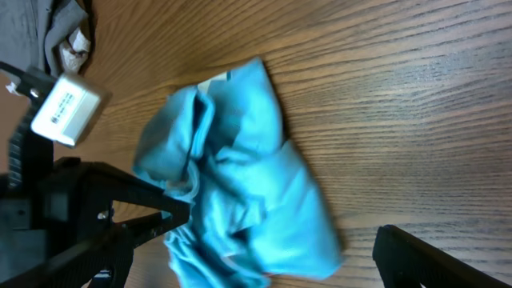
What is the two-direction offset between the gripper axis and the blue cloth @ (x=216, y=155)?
left: 3.9 centimetres / down: 5.0 centimetres

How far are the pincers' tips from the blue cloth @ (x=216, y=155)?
17.5 centimetres

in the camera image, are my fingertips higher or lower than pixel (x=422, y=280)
higher

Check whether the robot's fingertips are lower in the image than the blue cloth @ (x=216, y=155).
yes

